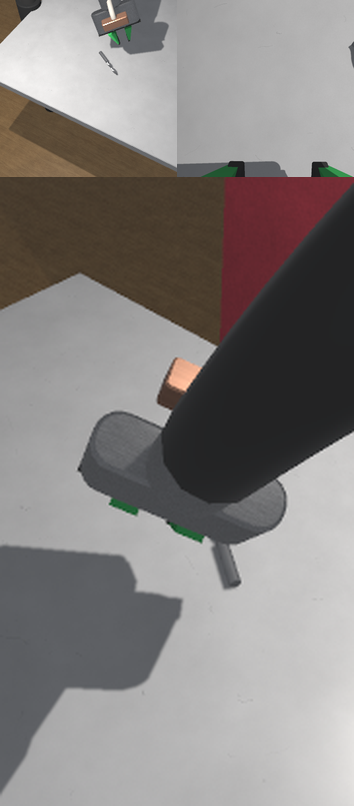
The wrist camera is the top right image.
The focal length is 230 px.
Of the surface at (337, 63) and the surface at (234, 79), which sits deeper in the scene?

The surface at (234, 79)

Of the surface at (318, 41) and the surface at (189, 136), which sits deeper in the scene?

The surface at (189, 136)

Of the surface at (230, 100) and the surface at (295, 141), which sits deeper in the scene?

The surface at (230, 100)

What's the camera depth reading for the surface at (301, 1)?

Approximately 167 millimeters

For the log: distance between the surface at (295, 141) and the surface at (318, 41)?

Approximately 70 millimeters

